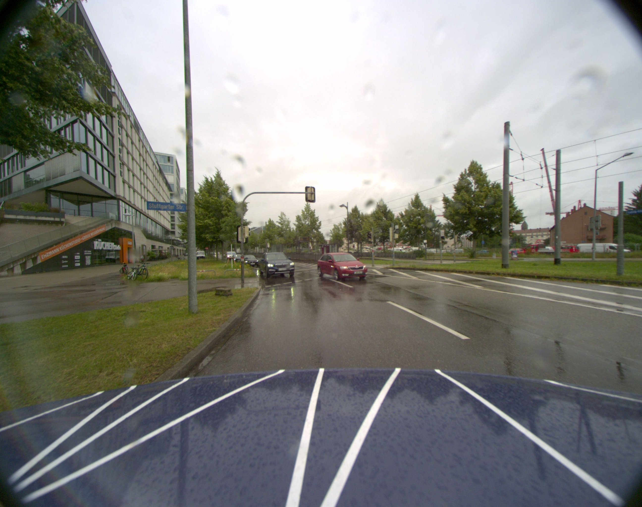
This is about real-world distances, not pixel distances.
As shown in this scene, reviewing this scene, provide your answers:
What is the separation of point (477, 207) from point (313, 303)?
3405 cm

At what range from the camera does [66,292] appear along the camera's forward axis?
9982mm

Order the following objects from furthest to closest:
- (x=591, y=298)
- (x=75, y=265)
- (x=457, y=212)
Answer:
(x=457, y=212), (x=75, y=265), (x=591, y=298)

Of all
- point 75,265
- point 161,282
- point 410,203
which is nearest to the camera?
point 161,282

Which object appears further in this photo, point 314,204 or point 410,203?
point 410,203

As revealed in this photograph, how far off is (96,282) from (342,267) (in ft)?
49.6

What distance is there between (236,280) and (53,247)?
19327mm

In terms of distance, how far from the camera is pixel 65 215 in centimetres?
2589

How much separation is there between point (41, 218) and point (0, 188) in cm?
2550

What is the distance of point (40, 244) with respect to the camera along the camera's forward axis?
19.7 meters

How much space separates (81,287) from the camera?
11.4 m

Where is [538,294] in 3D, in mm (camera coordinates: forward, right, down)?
(7183, 6884, 1230)

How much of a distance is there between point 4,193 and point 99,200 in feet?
54.1

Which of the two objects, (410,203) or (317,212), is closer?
(317,212)

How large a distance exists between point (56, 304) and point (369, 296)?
10945 mm

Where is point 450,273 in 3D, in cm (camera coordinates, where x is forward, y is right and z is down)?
(1281, 730, 99)

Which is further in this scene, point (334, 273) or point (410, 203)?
point (410, 203)

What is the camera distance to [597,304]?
5695 millimetres

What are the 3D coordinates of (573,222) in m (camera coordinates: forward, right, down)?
(64.10, 71.45, -9.52)

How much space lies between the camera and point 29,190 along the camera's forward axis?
3044cm

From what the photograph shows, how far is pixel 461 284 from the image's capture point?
9.40 metres

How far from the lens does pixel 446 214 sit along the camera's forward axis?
37755 mm

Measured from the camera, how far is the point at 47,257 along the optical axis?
755 inches
